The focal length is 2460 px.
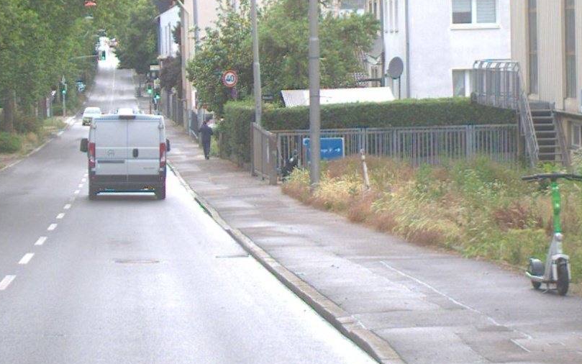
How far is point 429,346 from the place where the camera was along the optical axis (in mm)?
18602

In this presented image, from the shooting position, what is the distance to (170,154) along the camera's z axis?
63358 mm

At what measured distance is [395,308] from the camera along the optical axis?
22237 millimetres

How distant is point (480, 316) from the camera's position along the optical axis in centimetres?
2088

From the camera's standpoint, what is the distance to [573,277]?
77.4ft

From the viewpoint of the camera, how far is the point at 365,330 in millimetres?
20537

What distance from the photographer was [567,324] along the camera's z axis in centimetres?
1979

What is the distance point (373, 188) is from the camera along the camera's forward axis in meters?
51.0

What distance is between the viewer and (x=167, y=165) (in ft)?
208
